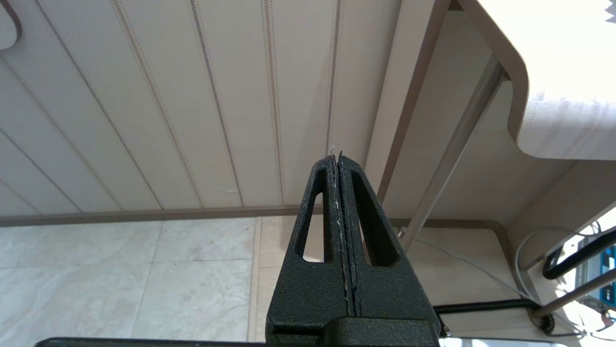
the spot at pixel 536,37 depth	25.4 cm
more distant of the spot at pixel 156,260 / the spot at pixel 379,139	the spot at pixel 156,260
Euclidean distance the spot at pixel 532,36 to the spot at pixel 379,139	44.9 cm
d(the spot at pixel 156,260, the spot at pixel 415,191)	79.2 cm
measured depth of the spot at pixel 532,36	25.4 cm
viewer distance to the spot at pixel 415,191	86.5 cm
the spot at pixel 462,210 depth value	96.2 cm
